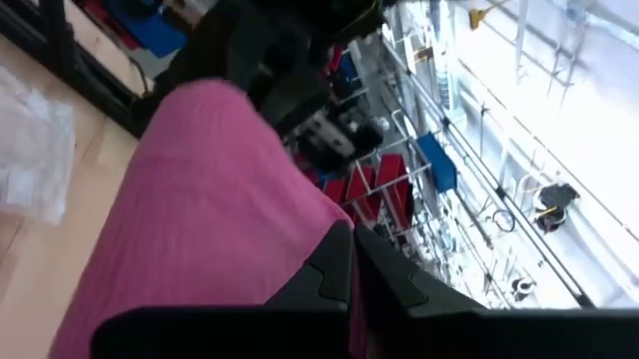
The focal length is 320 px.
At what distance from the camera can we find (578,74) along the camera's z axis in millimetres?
2715

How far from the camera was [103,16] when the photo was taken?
1607 millimetres

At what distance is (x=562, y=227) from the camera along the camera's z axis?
3.647 meters

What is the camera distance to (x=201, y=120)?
0.110 metres

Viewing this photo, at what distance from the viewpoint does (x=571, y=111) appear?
294.9 centimetres

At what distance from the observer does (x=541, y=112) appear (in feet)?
10.744

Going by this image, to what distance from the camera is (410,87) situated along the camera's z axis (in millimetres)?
4782

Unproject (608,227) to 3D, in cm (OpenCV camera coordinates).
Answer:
(277.5, 44.7, 309.6)

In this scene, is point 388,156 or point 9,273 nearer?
point 9,273

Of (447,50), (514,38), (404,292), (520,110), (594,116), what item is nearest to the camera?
(404,292)

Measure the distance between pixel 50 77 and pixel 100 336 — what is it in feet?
1.737

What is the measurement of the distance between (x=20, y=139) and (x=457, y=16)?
4.429 m

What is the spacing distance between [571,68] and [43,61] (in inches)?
138.03

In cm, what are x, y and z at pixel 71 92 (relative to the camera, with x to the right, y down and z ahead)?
(-34.4, -12.3, 44.1)

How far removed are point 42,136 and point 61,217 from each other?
9.6 cm

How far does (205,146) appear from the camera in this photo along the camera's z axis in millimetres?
104

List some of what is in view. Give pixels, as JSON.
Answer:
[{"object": "bandage", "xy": [199, 219]}]

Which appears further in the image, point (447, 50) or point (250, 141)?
point (447, 50)
